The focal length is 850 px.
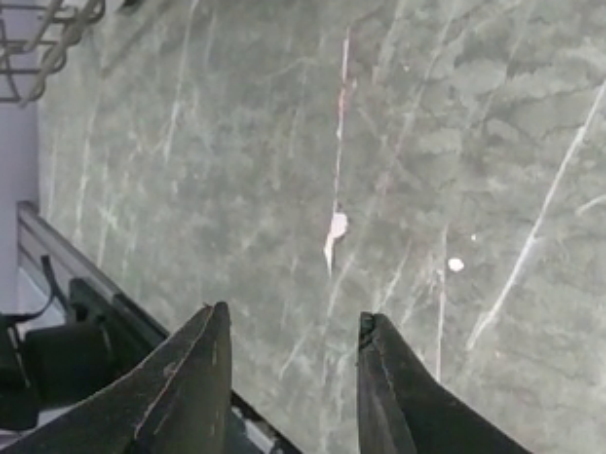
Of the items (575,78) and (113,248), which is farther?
(113,248)

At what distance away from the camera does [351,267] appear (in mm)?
388

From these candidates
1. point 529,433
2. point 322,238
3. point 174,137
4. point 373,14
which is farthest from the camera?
point 174,137

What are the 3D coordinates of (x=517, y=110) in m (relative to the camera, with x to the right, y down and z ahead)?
(0.075, -0.041, 0.294)

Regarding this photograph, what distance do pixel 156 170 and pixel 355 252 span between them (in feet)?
0.752

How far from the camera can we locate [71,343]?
63.3 centimetres

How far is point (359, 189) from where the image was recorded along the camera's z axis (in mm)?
378

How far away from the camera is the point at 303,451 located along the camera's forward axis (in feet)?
1.448

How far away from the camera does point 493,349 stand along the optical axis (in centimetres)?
31.4

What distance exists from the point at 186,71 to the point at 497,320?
28.6 centimetres

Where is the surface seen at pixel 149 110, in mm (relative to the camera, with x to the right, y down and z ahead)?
(-104, -79, 576)

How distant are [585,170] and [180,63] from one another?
1.043 ft

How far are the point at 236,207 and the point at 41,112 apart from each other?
15.26 inches

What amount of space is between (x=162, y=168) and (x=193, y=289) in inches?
3.35

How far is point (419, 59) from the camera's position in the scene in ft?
1.100

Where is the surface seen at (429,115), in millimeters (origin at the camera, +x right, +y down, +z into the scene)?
(50, -44, 332)

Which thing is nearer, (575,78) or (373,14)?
(575,78)

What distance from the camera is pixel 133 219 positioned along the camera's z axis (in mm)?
620

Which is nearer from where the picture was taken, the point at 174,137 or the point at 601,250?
the point at 601,250

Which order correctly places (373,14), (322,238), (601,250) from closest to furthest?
(601,250) < (373,14) < (322,238)

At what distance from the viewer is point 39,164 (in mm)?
819

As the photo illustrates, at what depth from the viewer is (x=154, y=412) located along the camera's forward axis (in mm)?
95
